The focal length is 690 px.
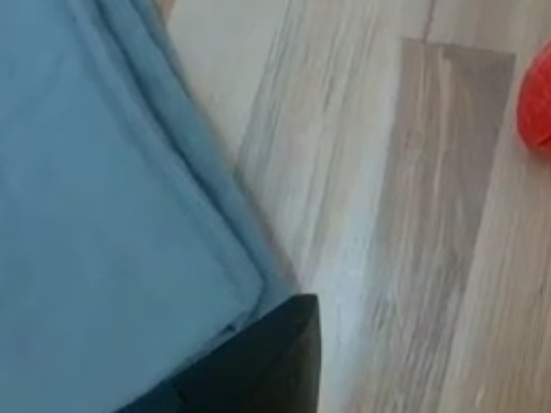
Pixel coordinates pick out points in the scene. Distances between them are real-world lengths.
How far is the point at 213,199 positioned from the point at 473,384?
4.06 inches

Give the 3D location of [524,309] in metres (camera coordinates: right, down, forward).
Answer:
(0.077, 0.032, 0.205)

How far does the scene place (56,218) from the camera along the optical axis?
245 mm

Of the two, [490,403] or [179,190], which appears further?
[179,190]

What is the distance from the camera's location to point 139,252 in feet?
0.757

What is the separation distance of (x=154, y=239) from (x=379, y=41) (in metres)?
0.103

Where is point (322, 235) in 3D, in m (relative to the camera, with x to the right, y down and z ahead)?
(0.016, 0.010, 0.232)

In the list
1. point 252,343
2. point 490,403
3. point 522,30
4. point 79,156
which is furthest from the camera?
point 79,156

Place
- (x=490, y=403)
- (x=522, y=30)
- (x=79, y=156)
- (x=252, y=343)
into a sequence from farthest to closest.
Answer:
(x=79, y=156) > (x=522, y=30) > (x=490, y=403) > (x=252, y=343)

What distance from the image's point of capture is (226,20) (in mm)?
263

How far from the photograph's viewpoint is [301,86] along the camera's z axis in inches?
9.73

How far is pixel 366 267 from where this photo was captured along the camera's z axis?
0.737 feet

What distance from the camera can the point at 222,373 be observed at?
7.9 cm

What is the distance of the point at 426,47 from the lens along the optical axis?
23.6cm

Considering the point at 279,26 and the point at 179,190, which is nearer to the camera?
the point at 179,190

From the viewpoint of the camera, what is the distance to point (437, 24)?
23.6 cm

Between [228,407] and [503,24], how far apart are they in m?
0.197

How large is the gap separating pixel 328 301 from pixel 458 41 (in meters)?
0.100

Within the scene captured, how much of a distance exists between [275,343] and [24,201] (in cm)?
18.7

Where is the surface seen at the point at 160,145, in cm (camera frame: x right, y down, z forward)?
(-3.7, -2.0, 23.8)

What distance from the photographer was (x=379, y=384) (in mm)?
215

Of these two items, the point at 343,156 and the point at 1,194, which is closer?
the point at 343,156

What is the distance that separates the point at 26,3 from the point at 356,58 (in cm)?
12.5
